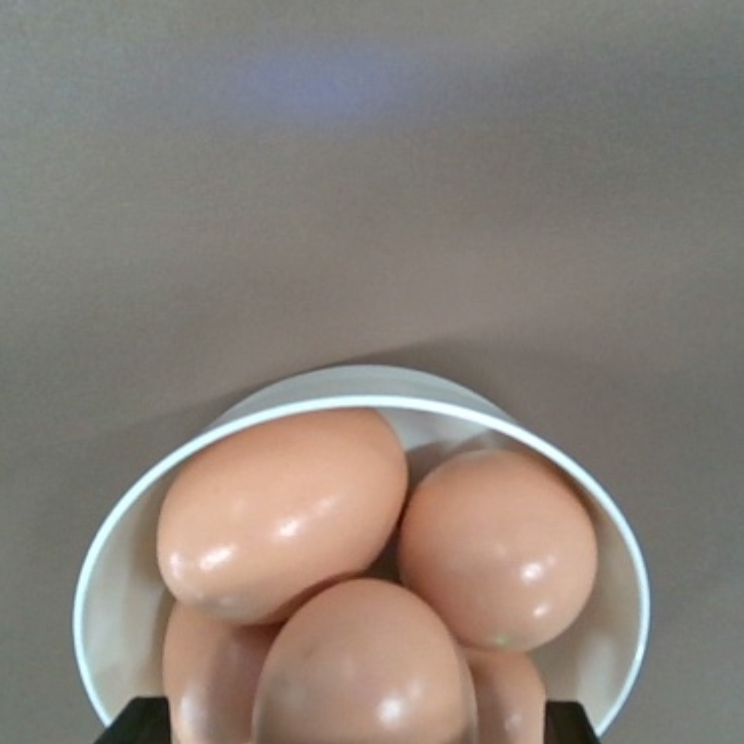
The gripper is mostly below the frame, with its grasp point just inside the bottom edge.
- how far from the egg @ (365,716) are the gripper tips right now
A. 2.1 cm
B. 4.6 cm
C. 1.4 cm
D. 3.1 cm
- D
